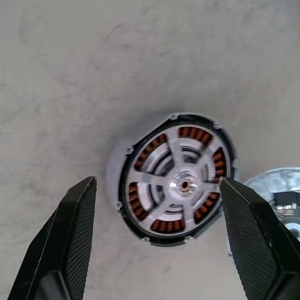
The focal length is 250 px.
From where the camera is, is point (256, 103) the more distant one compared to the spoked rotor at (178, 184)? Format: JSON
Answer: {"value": true}
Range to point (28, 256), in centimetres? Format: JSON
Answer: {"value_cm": 6.4}
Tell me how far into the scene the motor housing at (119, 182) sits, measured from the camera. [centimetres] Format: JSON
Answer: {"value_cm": 14.3}
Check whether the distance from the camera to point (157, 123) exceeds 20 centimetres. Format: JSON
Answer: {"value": false}
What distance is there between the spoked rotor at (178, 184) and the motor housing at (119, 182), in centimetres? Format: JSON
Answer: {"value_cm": 3.7}
